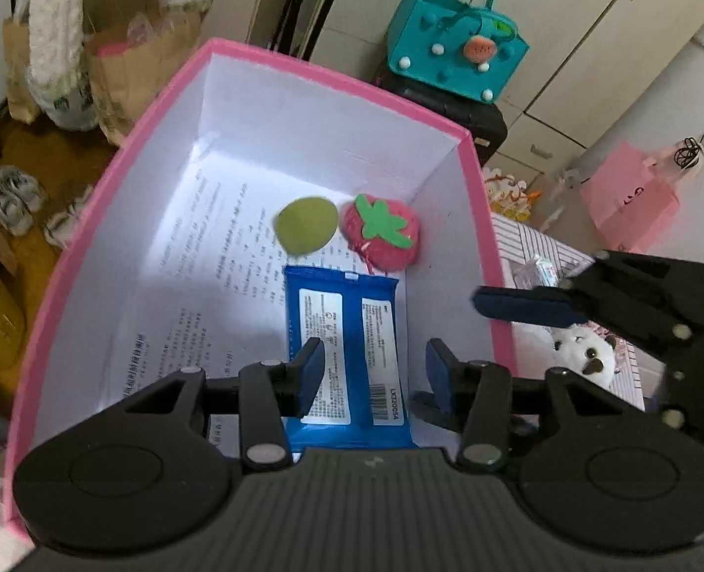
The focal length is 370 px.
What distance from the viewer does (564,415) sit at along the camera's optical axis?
0.072 meters

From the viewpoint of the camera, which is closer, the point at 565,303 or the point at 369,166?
the point at 565,303

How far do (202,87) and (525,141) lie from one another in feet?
3.872

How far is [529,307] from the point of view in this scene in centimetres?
15.3

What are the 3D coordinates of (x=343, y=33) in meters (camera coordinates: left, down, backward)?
(0.030, -0.650, -0.793)

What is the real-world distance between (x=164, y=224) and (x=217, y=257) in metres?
0.048

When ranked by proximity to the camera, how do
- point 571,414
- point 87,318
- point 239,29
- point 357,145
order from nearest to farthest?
point 571,414 → point 87,318 → point 357,145 → point 239,29

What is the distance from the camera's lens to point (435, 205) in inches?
10.80

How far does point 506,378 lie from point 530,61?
3.589 feet

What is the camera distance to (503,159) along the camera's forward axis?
118.7 cm

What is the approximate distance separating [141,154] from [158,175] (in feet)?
0.139

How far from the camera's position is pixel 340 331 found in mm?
242

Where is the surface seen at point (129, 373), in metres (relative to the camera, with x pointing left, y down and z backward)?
(0.134, 0.054, -0.189)

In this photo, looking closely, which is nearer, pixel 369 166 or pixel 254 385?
pixel 254 385

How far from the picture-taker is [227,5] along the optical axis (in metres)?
0.796

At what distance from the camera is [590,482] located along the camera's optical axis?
4.6 centimetres

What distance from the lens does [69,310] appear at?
117mm

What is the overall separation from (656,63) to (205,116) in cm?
132.3

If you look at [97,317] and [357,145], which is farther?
[357,145]

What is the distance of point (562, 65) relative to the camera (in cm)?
81.8

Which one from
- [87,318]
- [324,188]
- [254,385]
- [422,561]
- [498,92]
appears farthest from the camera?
[498,92]

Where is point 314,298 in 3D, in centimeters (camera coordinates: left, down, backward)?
(2.5, 0.8, -24.8)

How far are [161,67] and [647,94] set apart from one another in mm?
1499
